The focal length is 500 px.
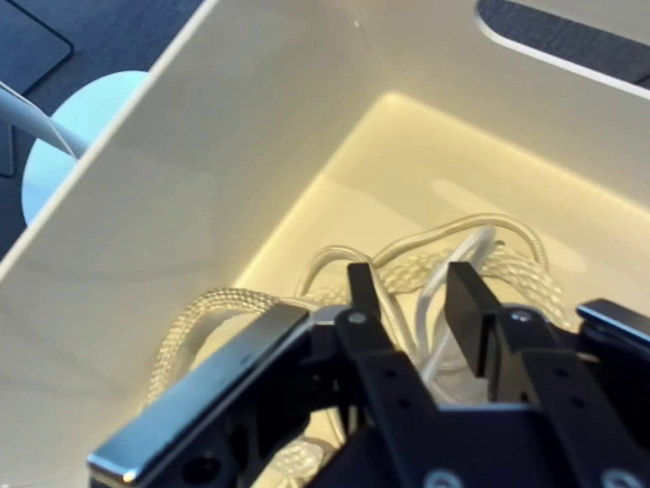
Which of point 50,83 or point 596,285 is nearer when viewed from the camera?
point 596,285

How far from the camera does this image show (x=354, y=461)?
0.081 metres

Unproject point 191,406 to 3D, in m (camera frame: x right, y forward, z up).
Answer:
(-0.025, 0.094, -0.031)

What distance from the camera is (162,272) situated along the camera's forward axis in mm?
302

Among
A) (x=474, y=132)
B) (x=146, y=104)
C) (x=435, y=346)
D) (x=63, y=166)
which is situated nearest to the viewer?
(x=146, y=104)

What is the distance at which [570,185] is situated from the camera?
311 mm

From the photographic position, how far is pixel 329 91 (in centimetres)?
32.0

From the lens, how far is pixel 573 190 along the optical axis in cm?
30.9

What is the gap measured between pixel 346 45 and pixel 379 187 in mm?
96

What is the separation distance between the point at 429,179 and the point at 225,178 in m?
0.137

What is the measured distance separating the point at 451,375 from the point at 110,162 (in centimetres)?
21.7

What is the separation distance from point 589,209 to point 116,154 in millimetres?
270

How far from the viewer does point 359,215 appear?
0.346 m

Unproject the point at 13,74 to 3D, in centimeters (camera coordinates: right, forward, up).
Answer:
(-104.9, 167.7, 56.9)

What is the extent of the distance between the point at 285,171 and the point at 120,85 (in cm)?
137.3

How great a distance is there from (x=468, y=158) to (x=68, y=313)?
10.37 inches

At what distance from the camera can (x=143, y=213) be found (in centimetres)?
26.8

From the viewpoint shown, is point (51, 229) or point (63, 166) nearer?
point (51, 229)

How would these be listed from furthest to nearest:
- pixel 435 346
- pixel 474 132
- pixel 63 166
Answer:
pixel 63 166 → pixel 474 132 → pixel 435 346

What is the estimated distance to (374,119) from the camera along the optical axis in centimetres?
36.4

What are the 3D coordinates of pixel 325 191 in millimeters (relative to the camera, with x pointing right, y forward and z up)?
(0, 358, 38)

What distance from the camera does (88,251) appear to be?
0.257m
